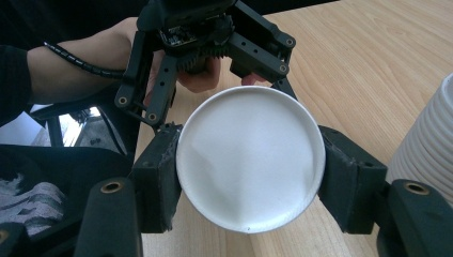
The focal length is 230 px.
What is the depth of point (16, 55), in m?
0.297
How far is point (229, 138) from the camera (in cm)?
8.8
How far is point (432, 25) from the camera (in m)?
0.355
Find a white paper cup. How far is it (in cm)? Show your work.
Location: (250, 153)
Edge pixels: (179, 144), (321, 173)
Size in the image = sqrt((321 - 179)^2 + (173 - 144)^2) = 145 px
Real size: about 5.3 cm
Depth = focal length * real size / size in the image = 230 * 5.3 / 145 = 8.4 cm
